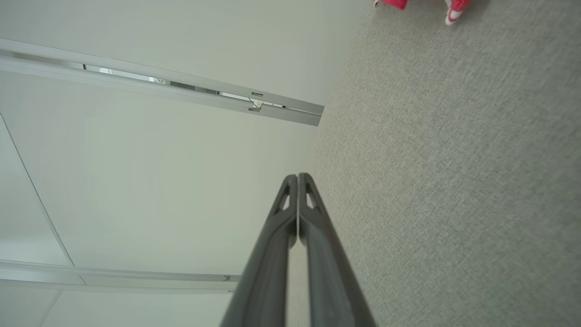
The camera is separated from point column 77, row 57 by 593 millimetres.
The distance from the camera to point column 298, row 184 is 96 millimetres.
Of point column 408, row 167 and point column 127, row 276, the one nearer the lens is point column 408, row 167.
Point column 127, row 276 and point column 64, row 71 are 982 millimetres apart.
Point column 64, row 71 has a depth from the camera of 604 millimetres.
